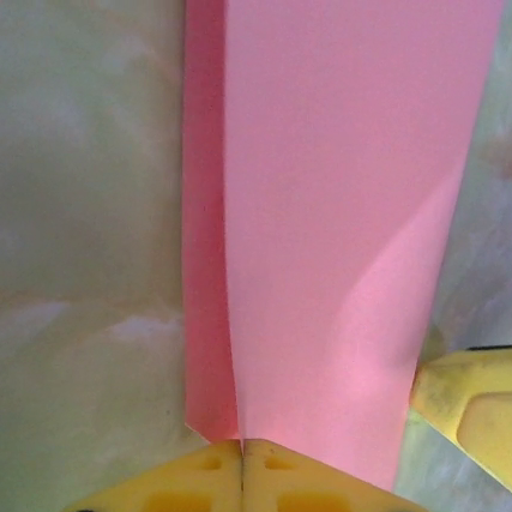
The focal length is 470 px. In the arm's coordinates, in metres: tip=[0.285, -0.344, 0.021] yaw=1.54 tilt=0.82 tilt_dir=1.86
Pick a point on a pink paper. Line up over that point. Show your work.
Pink paper: pixel (211, 413)
Spot straight below the gripper: (222, 423)
Error right in the picture ≈ -0.002 m
Error up in the picture ≈ 0.003 m
Picture right, in the arm's axes = (cos(yaw), sin(yaw)) = (cos(1.54), sin(1.54)) = (0.031, 1.000)
Picture up, in the arm's axes = (-sin(yaw), cos(yaw)) = (-1.000, 0.031)
Move = error right × picture right + error up × picture up = -0.002 × (0.031, 1.000) + 0.003 × (-1.000, 0.031) = (-0.003, -0.002) m
Goal = tip + move = (0.285, -0.344) + (-0.003, -0.002) = (0.282, -0.346) m
Distance to move = √((-0.003)² + (-0.002)²) = 0.004 m
Lined up already (within 0.02 m)? 0.004 < 0.02, so yes
